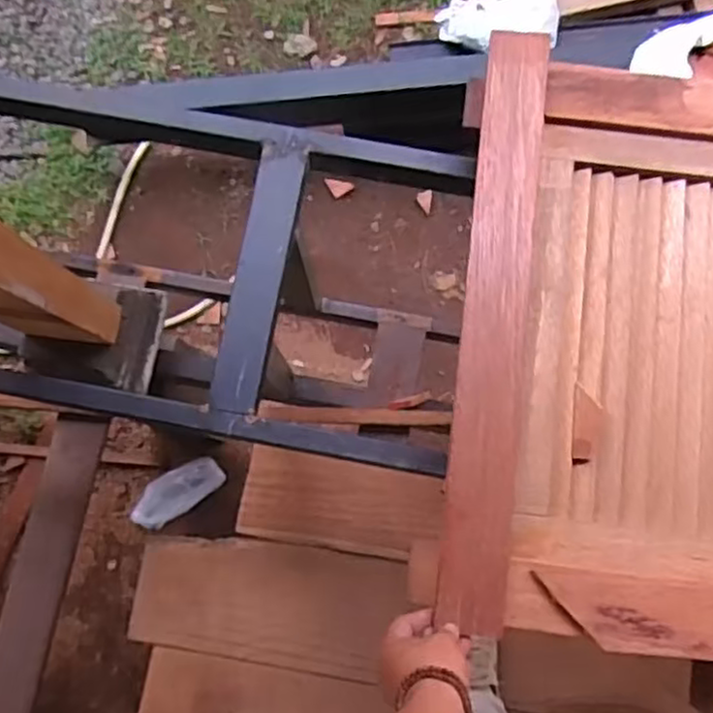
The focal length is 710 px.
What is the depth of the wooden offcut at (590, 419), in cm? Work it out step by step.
Opposite edges: (580, 385), (577, 464)
Actual span ≈ 8.2 cm
Span in the image = √((580 - 577)² + (464 - 385)²) = 79 px
Distance from the camera = focal length · actual span / span in the image = 710 · 8.2 / 79 = 73.7 cm
